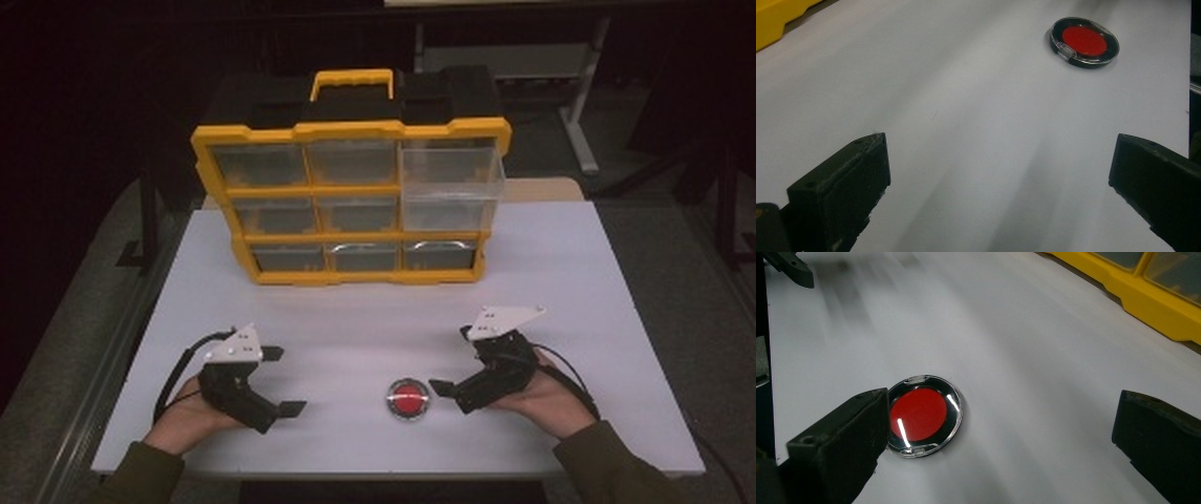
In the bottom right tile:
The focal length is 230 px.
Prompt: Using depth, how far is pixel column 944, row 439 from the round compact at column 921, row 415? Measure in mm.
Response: 25 millimeters

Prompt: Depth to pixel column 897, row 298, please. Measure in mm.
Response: 248 millimeters

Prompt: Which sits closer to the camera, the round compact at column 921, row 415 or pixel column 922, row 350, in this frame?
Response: the round compact at column 921, row 415

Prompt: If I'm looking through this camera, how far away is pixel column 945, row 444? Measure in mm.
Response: 145 millimeters

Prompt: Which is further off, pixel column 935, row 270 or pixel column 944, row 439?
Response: pixel column 935, row 270

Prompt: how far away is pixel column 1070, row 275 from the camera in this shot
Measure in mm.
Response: 248 millimeters

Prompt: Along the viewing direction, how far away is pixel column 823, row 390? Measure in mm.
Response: 185 millimeters

